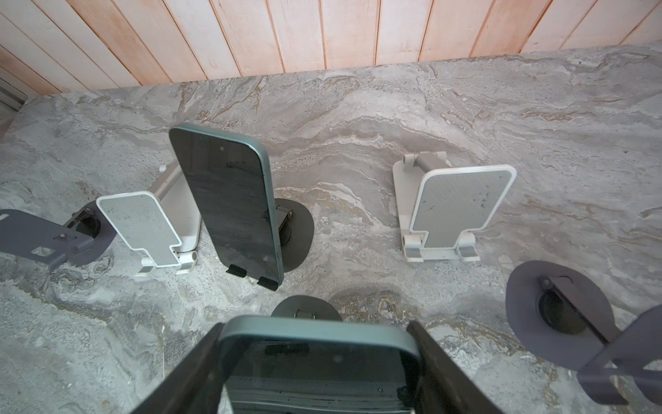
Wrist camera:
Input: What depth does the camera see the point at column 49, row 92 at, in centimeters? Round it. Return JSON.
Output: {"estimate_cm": 47}
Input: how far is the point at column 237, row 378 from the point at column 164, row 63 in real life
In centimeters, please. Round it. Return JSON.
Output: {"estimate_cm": 47}
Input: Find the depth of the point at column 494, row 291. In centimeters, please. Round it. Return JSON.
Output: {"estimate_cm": 22}
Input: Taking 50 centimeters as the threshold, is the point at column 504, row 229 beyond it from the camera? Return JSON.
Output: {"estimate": false}
